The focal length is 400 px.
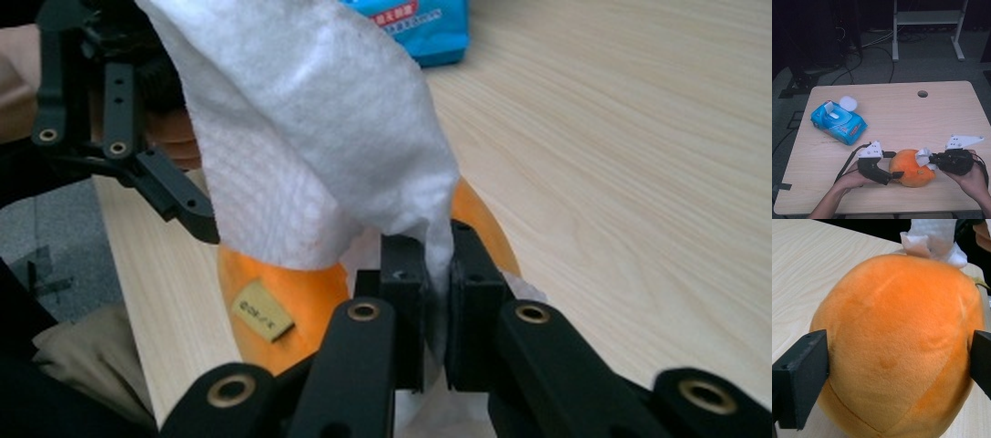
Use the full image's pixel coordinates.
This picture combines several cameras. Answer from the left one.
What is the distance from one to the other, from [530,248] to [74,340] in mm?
375

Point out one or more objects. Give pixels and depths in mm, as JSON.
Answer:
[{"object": "wipe", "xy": [310, 138], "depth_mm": 78}, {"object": "small tan label", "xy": [263, 311], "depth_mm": 119}, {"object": "plush", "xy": [301, 302], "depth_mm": 115}]

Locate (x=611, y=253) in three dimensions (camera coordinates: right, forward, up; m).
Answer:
(0.126, 0.221, -0.019)

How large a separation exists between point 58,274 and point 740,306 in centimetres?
150.3

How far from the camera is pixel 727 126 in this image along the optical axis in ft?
0.872

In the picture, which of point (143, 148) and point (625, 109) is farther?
point (625, 109)

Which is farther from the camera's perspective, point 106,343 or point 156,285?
point 106,343

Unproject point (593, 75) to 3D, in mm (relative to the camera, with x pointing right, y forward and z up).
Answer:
(170, 323, 117)

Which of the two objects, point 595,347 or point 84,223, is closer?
point 595,347

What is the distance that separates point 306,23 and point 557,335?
7.0 cm

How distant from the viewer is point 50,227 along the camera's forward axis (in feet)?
4.269

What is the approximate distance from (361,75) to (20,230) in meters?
1.730

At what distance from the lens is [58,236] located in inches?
49.81

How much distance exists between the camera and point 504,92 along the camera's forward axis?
328 mm

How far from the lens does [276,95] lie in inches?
2.90

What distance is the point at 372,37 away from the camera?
0.261 ft

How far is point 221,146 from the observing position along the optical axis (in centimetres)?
9.4

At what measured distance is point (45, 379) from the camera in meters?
0.291
